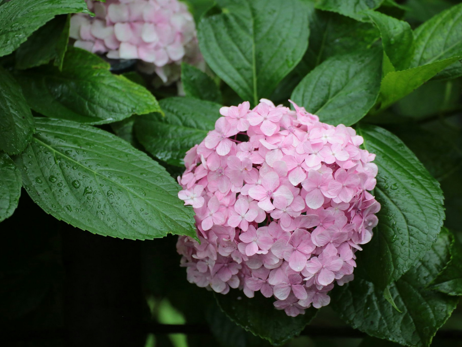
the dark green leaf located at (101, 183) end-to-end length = 135 millimeters
